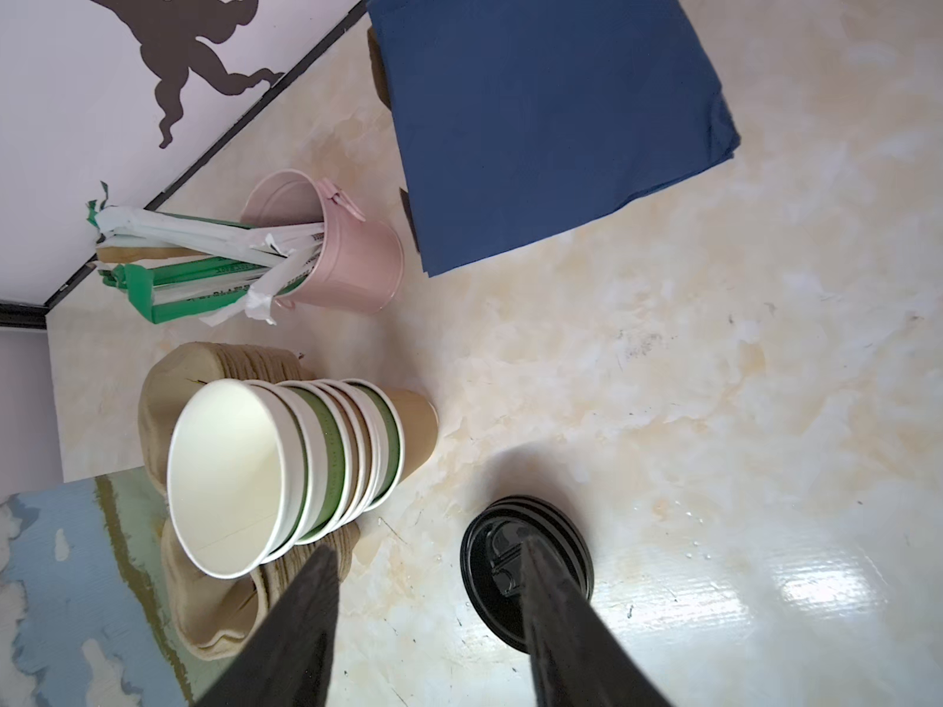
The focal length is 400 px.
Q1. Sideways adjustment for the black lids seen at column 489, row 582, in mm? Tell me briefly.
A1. Approximately 45 mm right.

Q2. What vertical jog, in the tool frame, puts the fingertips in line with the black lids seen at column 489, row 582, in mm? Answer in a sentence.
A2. Shift 203 mm down.

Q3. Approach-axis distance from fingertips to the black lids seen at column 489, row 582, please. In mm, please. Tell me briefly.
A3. About 132 mm, forward only.

